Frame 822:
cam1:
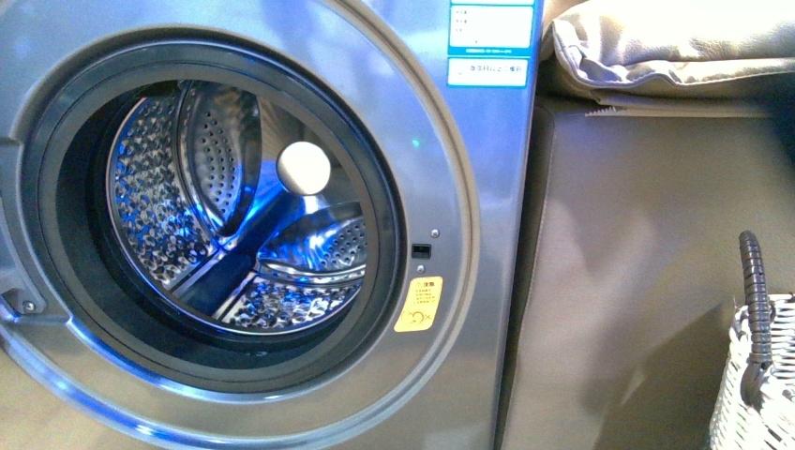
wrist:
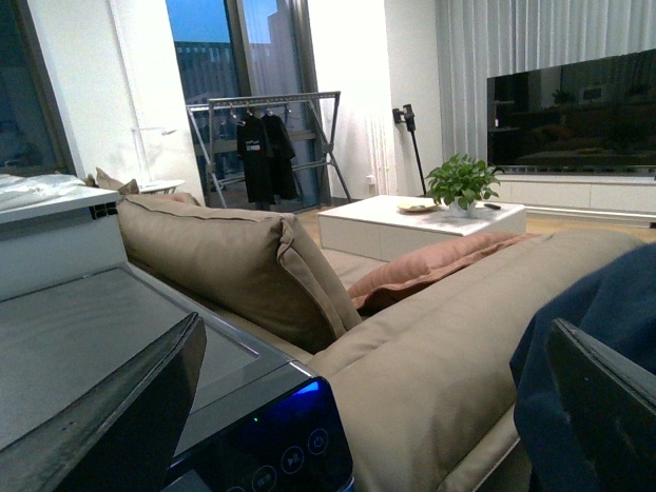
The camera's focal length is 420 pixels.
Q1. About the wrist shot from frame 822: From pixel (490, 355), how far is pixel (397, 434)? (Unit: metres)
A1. about 0.190 metres

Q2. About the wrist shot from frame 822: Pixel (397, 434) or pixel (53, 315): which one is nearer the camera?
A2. pixel (397, 434)

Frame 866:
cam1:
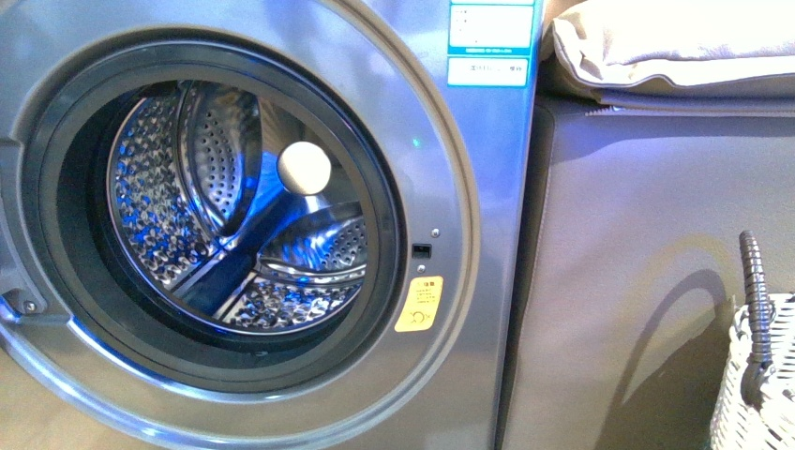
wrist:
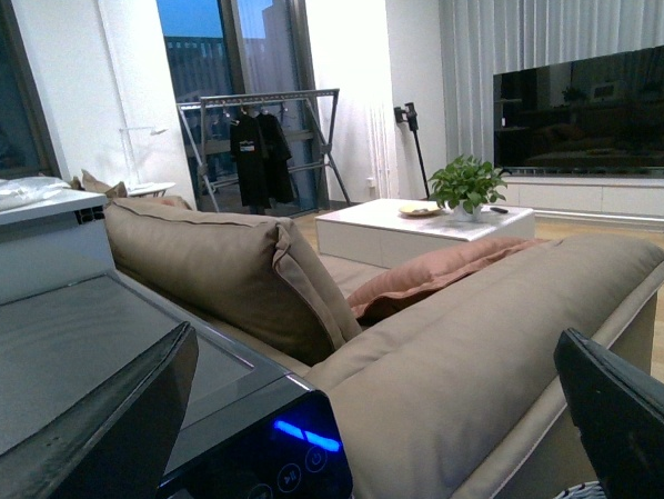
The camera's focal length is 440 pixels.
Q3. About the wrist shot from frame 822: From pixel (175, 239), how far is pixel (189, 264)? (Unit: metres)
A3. about 0.082 metres

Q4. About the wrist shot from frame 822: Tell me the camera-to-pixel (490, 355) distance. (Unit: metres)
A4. about 0.522 metres

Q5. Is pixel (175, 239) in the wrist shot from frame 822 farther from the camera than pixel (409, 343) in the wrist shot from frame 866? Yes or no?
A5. yes

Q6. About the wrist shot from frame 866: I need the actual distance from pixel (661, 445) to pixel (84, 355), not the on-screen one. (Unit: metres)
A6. about 0.427 metres

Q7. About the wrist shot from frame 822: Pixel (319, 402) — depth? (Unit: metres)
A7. about 0.290 metres

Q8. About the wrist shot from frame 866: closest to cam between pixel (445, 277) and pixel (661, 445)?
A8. pixel (661, 445)

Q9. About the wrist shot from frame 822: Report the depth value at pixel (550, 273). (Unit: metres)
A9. about 0.710 metres

